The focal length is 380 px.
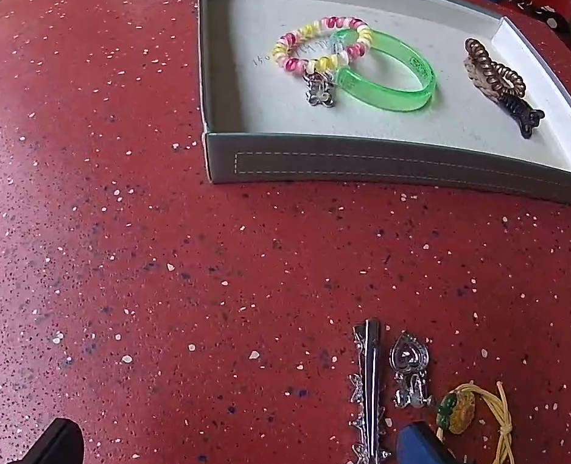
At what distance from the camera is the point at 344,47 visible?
216 millimetres

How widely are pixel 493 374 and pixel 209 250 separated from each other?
0.472 ft

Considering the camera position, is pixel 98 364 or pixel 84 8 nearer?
pixel 98 364

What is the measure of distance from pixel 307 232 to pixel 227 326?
5.5 centimetres

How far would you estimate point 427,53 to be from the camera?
0.259m

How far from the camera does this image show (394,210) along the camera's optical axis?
182 millimetres

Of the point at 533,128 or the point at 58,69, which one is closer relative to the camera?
the point at 58,69

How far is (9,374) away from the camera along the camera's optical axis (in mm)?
118

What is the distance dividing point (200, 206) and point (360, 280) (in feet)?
0.256

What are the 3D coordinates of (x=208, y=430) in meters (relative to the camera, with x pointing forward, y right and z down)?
(0.123, -0.028, 0.073)

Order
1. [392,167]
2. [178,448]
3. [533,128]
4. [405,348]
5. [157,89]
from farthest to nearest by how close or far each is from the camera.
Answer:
[533,128] → [157,89] → [392,167] → [405,348] → [178,448]

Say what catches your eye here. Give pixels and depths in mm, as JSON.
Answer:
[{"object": "yellow-corded amber pendant", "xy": [462, 416], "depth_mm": 129}, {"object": "red speckled tabletop", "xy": [112, 262], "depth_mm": 149}, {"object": "silver bar hair clip", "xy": [368, 397], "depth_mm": 131}]

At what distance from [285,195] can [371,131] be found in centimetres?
6.7

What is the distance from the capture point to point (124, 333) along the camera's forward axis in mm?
136

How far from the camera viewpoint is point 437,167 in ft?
0.576

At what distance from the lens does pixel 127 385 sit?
12.6cm

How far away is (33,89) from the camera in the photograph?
201 mm

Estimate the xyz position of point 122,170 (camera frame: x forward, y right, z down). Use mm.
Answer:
(173, -79, -33)
